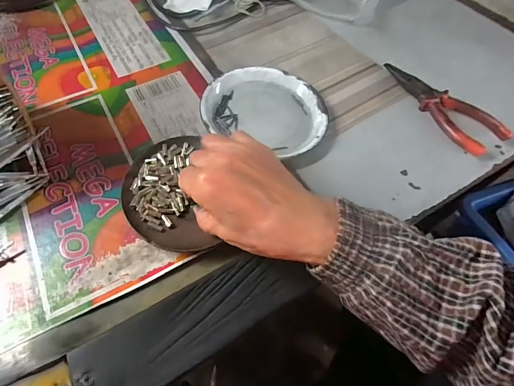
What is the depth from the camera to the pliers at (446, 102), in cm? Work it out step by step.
Edge pixels: (384, 64), (512, 137)
Actual size across the line of sight ≈ 16.7 cm
Size in pixels = √((512 − 384)² + (137 − 64)²) = 147 px
Focal length ≈ 350 px
Distance = focal length × actual size ÷ size in pixels = 350 × 16.7 ÷ 147 = 39.8 cm
